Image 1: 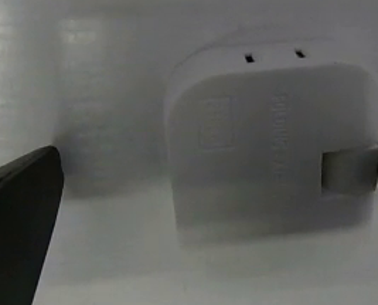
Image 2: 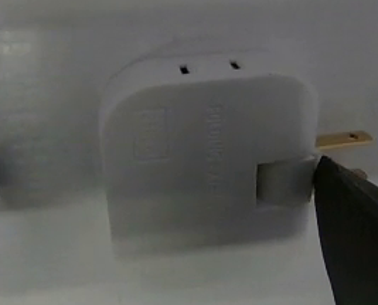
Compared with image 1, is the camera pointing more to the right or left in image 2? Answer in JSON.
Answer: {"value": "right"}
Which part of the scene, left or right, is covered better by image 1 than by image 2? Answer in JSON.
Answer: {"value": "left"}
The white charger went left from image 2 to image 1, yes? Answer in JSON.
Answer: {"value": "no"}
